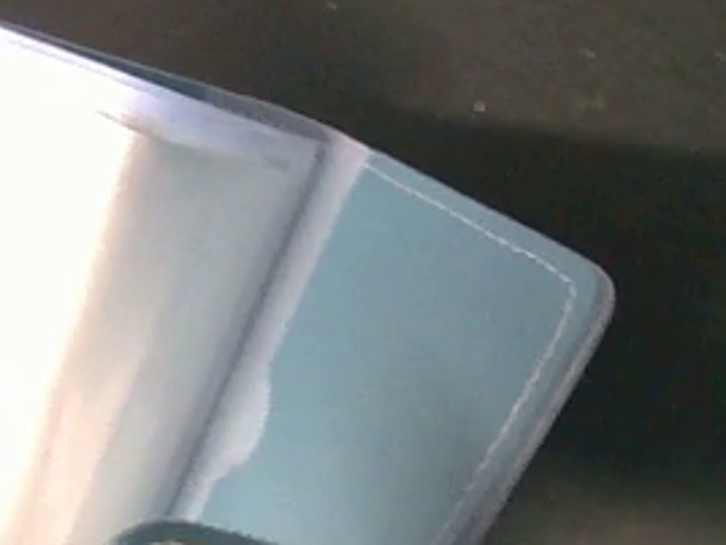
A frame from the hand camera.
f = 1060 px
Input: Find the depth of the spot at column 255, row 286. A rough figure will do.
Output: 15 centimetres
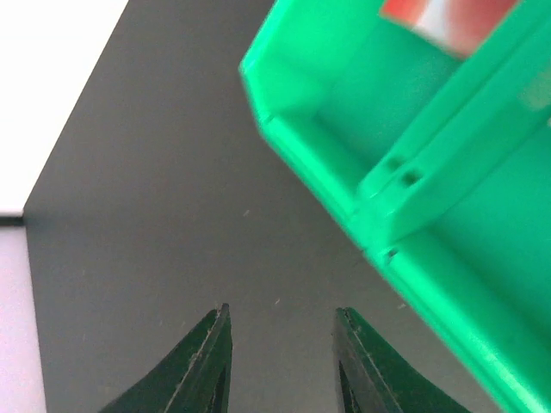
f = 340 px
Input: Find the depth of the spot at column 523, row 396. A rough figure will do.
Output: 14 centimetres
